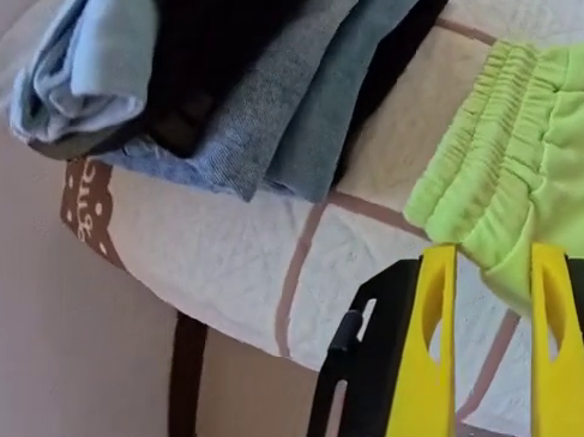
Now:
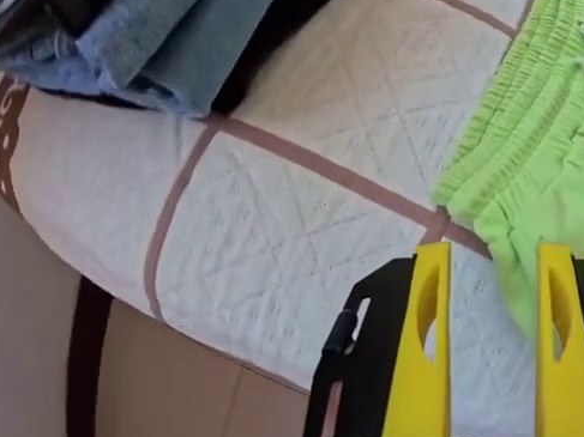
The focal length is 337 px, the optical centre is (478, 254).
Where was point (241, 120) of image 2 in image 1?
[347, 193]
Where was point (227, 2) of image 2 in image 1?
[324, 105]
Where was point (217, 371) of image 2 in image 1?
[314, 379]
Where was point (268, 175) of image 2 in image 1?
[381, 242]
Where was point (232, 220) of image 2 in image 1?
[354, 283]
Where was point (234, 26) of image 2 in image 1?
[335, 125]
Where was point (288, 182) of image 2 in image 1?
[401, 248]
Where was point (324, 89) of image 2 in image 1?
[420, 159]
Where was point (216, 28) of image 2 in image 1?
[320, 130]
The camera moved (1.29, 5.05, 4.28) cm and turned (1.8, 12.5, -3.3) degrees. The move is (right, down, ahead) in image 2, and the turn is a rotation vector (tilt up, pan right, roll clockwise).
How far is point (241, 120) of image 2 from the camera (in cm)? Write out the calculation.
In image 1: (347, 193)
Lens distortion: too large to triangulate
Estimated depth ≈ 21.2 cm
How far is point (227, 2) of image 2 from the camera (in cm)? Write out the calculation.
In image 1: (324, 105)
Lens distortion: too large to triangulate
Estimated depth ≈ 13.4 cm
